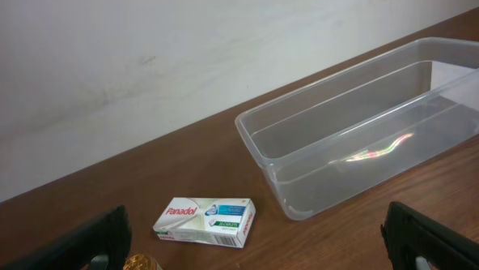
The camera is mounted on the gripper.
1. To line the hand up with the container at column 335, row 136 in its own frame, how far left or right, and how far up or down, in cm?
7.3 centimetres to the right, 5.1 centimetres down.
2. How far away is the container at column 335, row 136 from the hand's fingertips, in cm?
About 17.8 centimetres.
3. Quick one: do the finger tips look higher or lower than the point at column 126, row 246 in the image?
Higher.
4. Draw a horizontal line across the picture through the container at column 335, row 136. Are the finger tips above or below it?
Below.
